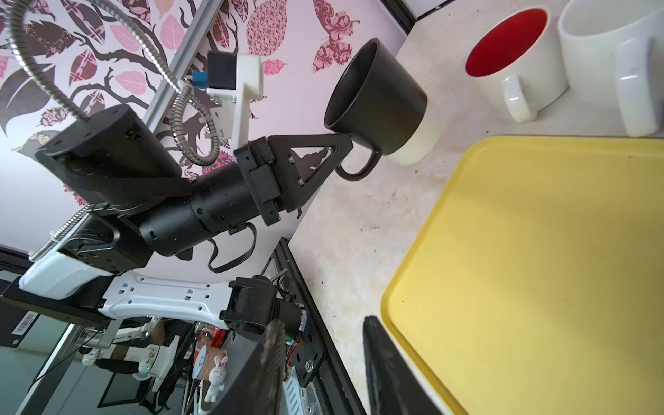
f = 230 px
Would the gripper have to move left or right to meet the black mug at column 377, row 105?
(A) left
(B) right

B

The black mug at column 377, row 105 relative to the end effector axis, up/down, as seen from the wrist camera?
(A) down by 6.2cm
(B) up by 6.2cm

B

